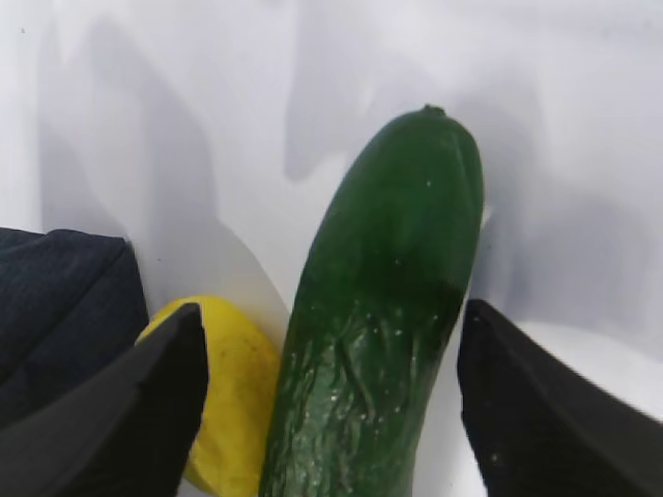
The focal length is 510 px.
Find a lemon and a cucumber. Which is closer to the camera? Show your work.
Lemon: at (233, 405), depth ≈ 15.1 cm
Cucumber: at (384, 312), depth ≈ 10.6 cm
Depths: 10.6 < 15.1
Closer to the camera: cucumber
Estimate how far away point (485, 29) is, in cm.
11.9
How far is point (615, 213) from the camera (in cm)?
10.8
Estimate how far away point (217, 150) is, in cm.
18.5
